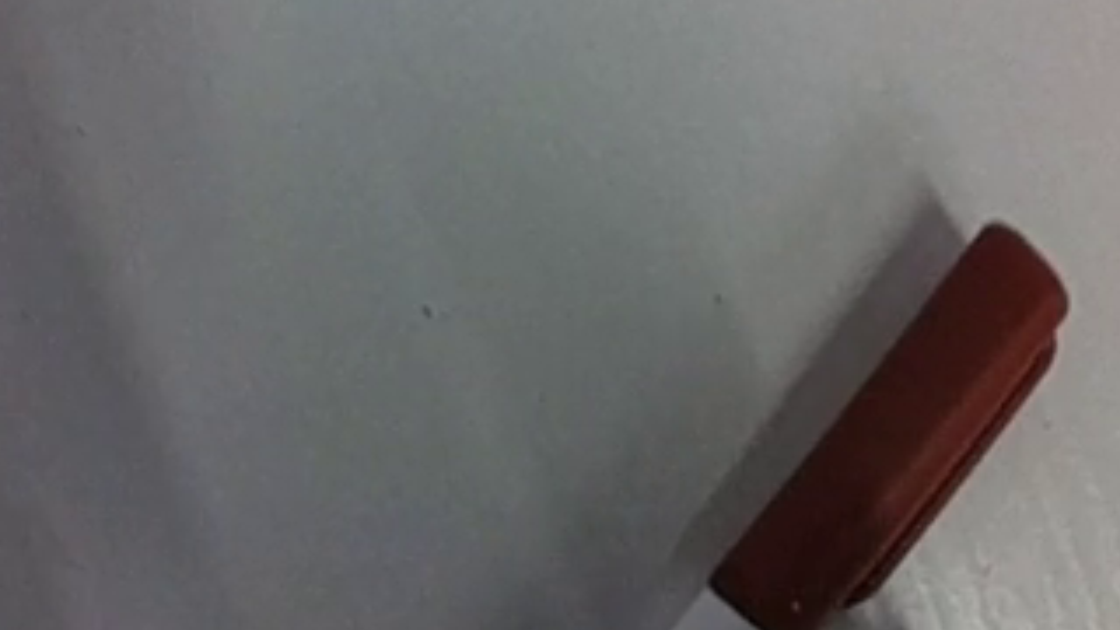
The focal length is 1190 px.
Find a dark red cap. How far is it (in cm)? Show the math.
Location: (967, 362)
Endpoints: (758, 629), (1043, 265)
Size in the image = √((1043 - 758)² + (629 - 265)²) = 462 px
True size ≈ 4.2 cm
Depth = focal length · true size / size in the image = 1190 · 4.2 / 462 = 10.8 cm
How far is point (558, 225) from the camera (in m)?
0.110
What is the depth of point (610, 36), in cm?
11.2
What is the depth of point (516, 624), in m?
0.107
